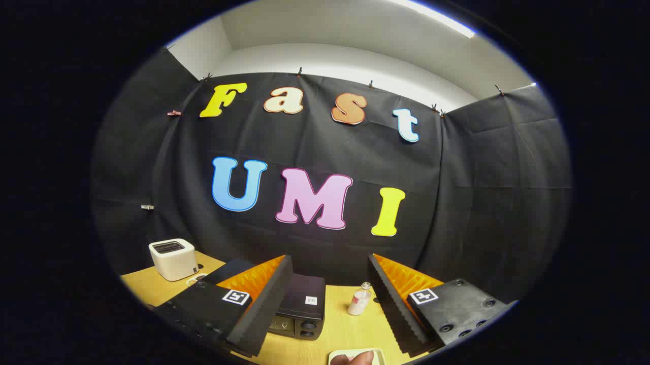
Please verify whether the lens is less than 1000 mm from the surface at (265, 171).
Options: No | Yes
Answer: Yes
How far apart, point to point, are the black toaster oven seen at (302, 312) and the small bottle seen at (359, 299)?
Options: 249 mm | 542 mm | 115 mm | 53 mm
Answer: 249 mm
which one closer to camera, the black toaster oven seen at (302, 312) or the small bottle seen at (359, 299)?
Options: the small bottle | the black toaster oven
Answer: the black toaster oven
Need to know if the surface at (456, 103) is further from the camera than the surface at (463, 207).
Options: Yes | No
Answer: Yes
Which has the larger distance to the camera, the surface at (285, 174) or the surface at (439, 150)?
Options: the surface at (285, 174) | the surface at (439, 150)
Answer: the surface at (439, 150)
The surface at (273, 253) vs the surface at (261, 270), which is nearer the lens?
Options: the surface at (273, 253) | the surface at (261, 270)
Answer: the surface at (261, 270)
